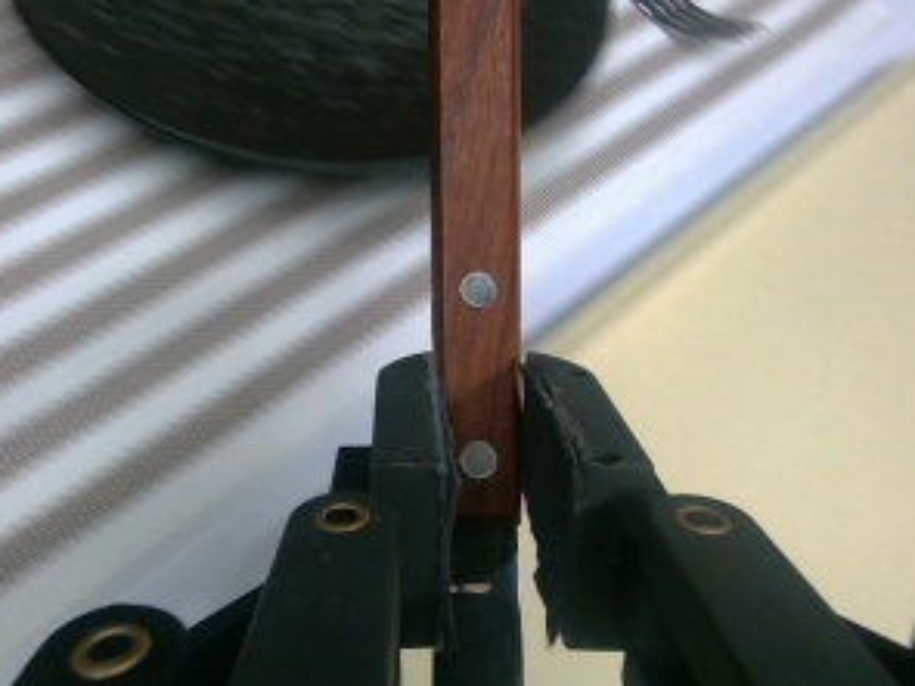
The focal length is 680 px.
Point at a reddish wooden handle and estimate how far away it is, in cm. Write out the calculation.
Pixel: (482, 405)
Edge pixels: (435, 260), (516, 260)
Size in the image = 516 - 435 = 81 px
Actual size ≈ 1.2 cm
Depth = focal length × actual size / size in the image = 680 × 1.2 / 81 = 10.1 cm
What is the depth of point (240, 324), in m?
0.194
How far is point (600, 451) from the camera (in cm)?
7.6
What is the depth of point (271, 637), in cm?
5.4
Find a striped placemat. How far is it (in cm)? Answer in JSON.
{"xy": [91, 318], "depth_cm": 18.7}
